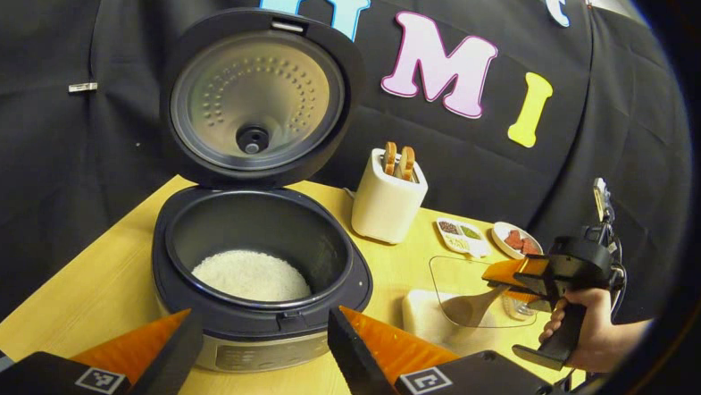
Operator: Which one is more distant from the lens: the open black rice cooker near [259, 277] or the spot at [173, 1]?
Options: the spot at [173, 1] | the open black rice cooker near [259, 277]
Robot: the spot at [173, 1]
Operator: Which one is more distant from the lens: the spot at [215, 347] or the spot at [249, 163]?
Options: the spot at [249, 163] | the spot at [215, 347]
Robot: the spot at [249, 163]
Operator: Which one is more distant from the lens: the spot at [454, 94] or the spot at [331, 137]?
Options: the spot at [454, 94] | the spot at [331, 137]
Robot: the spot at [454, 94]
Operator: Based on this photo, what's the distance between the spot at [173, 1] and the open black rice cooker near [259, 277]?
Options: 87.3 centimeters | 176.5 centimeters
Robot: 87.3 centimeters
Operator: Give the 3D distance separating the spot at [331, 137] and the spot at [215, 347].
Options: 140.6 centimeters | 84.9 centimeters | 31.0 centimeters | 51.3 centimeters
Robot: 31.0 centimeters
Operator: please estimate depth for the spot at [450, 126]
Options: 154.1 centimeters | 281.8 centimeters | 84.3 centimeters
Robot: 84.3 centimeters
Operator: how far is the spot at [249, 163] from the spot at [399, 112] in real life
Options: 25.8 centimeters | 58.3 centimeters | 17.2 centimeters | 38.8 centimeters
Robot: 58.3 centimeters
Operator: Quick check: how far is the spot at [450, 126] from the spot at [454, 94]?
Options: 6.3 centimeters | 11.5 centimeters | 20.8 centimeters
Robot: 11.5 centimeters
